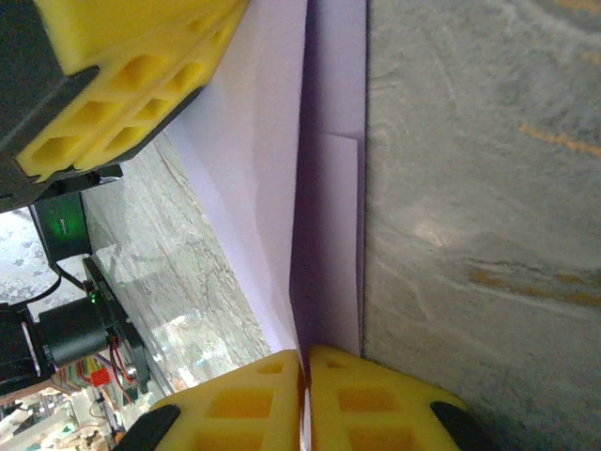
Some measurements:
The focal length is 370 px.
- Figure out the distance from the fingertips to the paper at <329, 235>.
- Around 0.037 meters, I'd say.
